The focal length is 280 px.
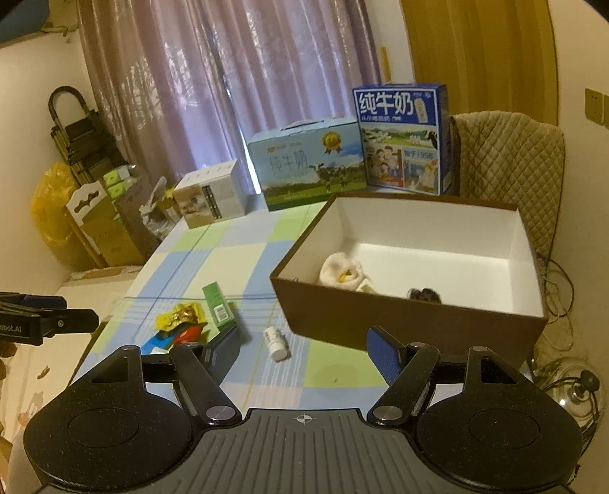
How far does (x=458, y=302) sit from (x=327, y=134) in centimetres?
47.3

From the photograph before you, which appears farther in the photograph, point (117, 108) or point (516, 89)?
point (117, 108)

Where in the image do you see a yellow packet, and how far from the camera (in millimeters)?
(179, 317), 489 millimeters

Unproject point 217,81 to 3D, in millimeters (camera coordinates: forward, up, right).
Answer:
(1330, 1035, -492)

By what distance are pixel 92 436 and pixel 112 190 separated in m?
1.759

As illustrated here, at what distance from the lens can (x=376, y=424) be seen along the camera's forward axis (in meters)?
0.055

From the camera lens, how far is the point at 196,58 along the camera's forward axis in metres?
1.253

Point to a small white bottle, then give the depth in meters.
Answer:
(276, 344), 0.393 meters

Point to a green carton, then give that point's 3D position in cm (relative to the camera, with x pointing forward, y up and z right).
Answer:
[219, 304], at (44.1, -6.7, -13.5)

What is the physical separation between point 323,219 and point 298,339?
204 mm

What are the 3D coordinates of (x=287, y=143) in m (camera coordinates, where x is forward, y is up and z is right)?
(0.645, 0.289, -0.040)

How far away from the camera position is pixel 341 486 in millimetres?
37

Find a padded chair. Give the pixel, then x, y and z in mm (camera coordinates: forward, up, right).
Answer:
(510,163), at (624, 286, 595)

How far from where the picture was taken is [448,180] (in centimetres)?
65.2

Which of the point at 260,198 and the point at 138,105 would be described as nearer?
the point at 260,198

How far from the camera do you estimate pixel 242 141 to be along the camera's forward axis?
156.9 cm

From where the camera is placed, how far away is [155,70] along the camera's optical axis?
1.294 meters

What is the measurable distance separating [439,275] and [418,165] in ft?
1.047

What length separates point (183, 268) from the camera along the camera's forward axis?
25.36 inches

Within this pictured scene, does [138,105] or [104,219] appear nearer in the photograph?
[104,219]

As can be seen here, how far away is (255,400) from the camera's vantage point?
0.351 metres
